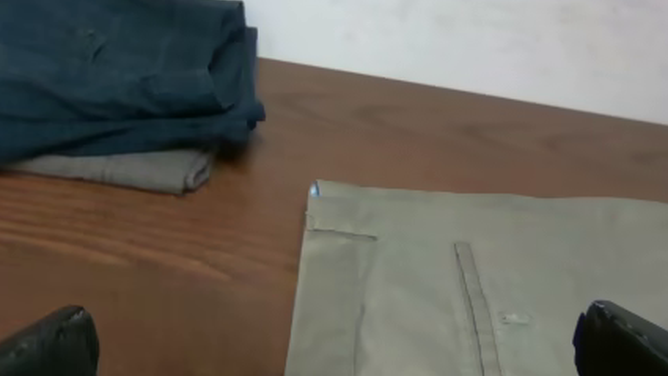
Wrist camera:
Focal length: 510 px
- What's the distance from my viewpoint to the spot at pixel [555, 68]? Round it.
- 58 centimetres.
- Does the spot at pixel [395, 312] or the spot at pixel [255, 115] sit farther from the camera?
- The spot at pixel [255, 115].
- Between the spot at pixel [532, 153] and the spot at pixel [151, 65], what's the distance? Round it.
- 37 centimetres.
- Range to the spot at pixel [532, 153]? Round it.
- 51 centimetres.
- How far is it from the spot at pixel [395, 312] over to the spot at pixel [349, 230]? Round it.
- 7 centimetres.
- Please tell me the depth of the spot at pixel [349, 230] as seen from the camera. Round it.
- 37 centimetres.
